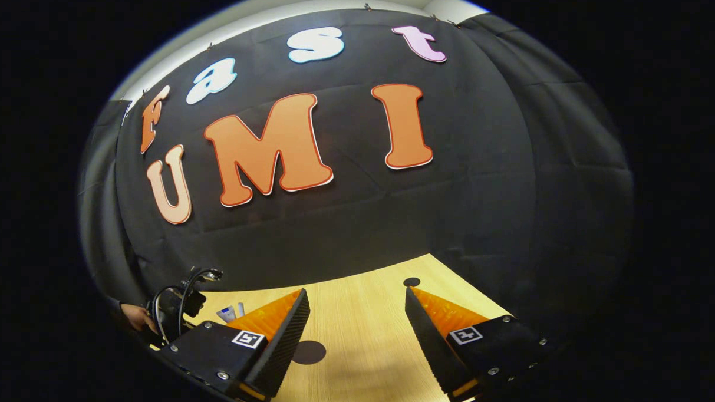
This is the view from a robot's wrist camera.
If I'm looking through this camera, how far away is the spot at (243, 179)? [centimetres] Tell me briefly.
Along the camera's viewing axis, the spot at (243, 179) is 47.3cm out.
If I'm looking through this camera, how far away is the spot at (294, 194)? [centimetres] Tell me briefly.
Along the camera's viewing axis, the spot at (294, 194) is 50.8cm out.
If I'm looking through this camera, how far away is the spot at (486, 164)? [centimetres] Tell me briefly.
Along the camera's viewing axis, the spot at (486, 164) is 52.7cm out.
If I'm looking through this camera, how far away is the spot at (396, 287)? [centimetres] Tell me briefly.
Along the camera's viewing axis, the spot at (396, 287) is 48.1cm out.
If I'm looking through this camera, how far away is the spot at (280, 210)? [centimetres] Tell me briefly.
Along the camera's viewing axis, the spot at (280, 210) is 51.4cm out.
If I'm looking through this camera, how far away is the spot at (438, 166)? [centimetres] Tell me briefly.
Along the camera's viewing axis, the spot at (438, 166) is 54.4cm out.
